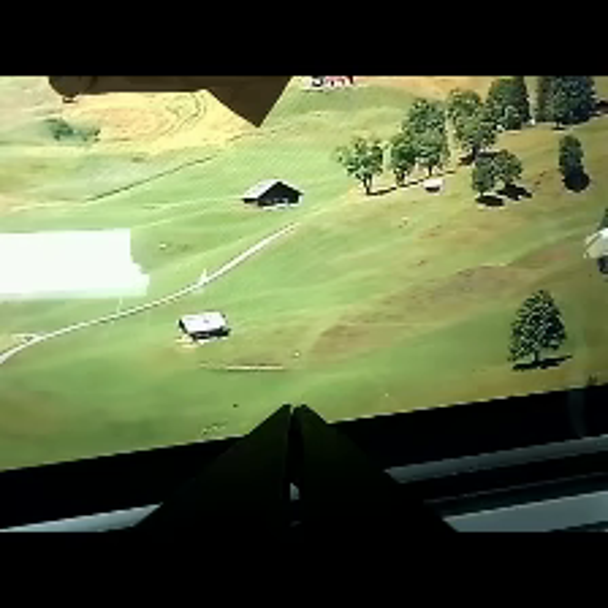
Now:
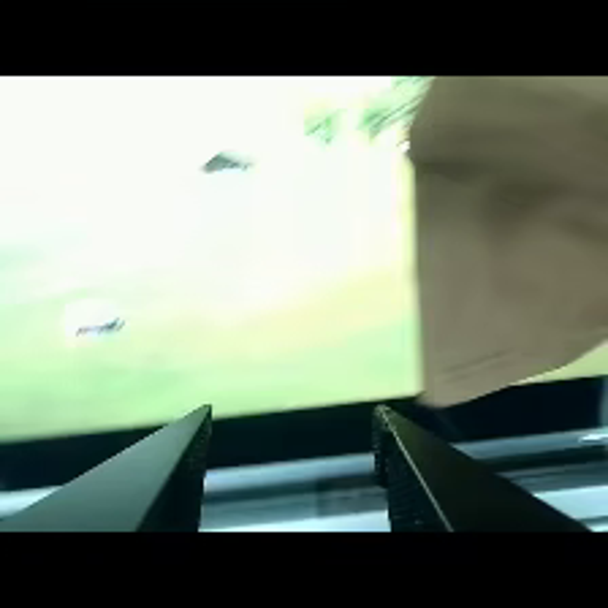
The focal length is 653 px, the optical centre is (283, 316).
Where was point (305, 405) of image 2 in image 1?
[342, 420]
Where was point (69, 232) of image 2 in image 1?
[136, 264]
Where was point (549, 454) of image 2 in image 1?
[559, 461]
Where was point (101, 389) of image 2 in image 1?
[158, 409]
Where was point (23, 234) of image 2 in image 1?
[94, 268]
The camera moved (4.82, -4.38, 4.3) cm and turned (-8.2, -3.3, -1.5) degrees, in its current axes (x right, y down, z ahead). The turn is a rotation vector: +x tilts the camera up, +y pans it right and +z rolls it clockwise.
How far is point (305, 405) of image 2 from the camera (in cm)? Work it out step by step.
Match in image 1: (342, 420)
Lens distortion: small
With the camera's turn undone = (342, 420) rotated by (8.2, 3.3, 1.5) degrees = (378, 328)
Parallax in y = 328 - 405 = -77 px
Pixels from centre = 328 - 316 = 12 px
Depth = (focal length * move down - pixels from centre * move ahead) / parallax = (653 * (-4.38) - 12 * 4.3) / (-77) = (-2860.14 - 51.6) / (-77) = -2911.74 / (-77) = 37.8 cm
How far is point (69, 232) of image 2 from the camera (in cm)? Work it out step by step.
Match in image 1: (136, 264)
Lens distortion: small
With the camera's turn undone = (136, 264) rotated by (8.2, 3.3, 1.5) degrees = (175, 166)
Parallax in x = 175 - 69 = 106 px
Pixels from centre = 175 - 283 = -108 px
Depth = (focal length * move right - pixels from centre * move ahead) / parallax = (653 * 4.82 - (-108) * 4.3) / 106 = (3147.46 - (-464.4)) / 106 = 3611.86 / 106 = 34.1 cm
